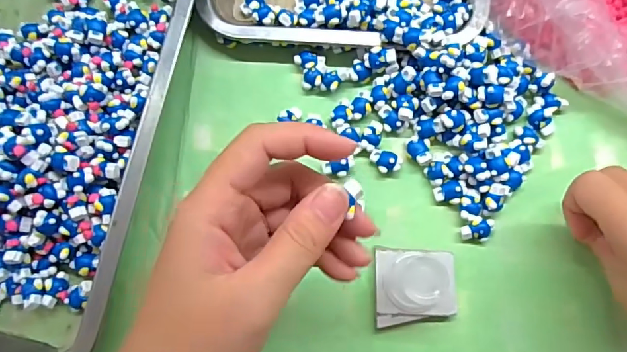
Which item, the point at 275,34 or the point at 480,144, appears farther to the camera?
the point at 275,34

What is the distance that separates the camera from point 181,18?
295mm

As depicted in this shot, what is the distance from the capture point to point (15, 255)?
282mm

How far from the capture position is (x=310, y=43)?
32.9 cm

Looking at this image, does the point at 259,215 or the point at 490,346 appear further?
the point at 490,346

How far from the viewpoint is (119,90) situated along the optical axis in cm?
31.6

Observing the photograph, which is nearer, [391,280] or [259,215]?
[259,215]

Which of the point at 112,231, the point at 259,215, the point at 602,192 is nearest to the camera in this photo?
the point at 259,215

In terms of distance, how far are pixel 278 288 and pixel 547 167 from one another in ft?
0.747

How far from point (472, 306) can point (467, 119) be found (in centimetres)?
12.3

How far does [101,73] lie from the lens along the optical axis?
307 millimetres

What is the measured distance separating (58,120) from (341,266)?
0.211 metres

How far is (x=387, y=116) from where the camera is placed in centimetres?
31.3

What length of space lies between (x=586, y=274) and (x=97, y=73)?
0.348 meters

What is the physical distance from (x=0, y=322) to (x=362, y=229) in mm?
255

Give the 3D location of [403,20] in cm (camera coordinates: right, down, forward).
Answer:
(6.2, -10.7, 31.1)

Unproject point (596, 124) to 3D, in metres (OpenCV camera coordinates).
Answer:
(0.200, -0.036, 0.319)

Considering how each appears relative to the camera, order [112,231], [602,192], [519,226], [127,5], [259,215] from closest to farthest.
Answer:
[259,215] < [602,192] < [112,231] < [519,226] < [127,5]

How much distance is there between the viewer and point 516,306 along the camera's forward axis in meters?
0.292

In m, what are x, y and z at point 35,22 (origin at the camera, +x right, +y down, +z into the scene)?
(-0.207, -0.114, 0.339)

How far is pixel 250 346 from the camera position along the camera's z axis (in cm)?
17.7

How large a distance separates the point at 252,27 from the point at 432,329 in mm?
238

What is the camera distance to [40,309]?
0.297 m
